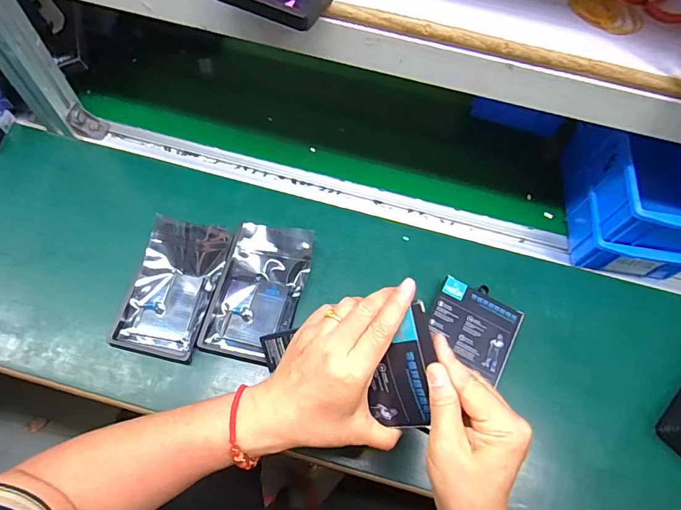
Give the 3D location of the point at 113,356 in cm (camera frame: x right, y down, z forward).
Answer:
(-24.5, 11.1, 44.2)

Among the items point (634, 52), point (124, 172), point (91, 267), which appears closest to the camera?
point (634, 52)

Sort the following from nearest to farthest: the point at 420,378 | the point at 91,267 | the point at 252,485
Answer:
the point at 420,378, the point at 91,267, the point at 252,485

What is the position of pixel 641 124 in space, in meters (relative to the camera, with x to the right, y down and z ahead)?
(0.271, -0.116, 0.396)

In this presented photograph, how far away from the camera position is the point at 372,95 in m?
0.705

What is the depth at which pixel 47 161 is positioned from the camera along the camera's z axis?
0.551 m

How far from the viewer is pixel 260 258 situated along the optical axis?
0.500 meters

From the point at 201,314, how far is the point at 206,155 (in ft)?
0.775

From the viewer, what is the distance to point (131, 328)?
45.3cm

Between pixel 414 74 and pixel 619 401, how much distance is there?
409mm

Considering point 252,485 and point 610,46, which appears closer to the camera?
point 610,46

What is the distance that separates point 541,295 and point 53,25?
0.699 m

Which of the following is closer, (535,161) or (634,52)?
(634,52)

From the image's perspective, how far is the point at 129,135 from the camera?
0.582 m

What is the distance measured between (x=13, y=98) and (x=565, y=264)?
748 millimetres

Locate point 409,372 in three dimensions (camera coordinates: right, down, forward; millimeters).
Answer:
(51, 89, 312)

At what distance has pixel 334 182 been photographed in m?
0.579

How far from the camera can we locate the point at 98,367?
0.435m

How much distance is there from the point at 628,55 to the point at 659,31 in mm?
36

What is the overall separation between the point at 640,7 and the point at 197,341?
52.3cm

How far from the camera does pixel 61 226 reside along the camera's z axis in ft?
1.653

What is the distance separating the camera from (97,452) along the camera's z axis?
31.4 cm
